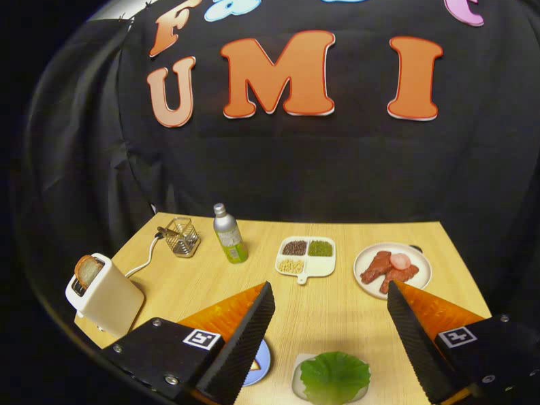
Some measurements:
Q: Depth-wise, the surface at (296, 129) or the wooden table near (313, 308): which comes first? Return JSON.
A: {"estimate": "wooden table near (313, 308)"}
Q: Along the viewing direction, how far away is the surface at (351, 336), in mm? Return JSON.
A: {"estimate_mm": 355}
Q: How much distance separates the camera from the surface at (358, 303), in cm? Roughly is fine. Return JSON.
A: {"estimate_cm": 43}
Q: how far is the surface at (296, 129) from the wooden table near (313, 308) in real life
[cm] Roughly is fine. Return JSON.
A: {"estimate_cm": 57}
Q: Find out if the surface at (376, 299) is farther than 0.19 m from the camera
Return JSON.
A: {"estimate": true}
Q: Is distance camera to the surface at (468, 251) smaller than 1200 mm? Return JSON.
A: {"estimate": true}
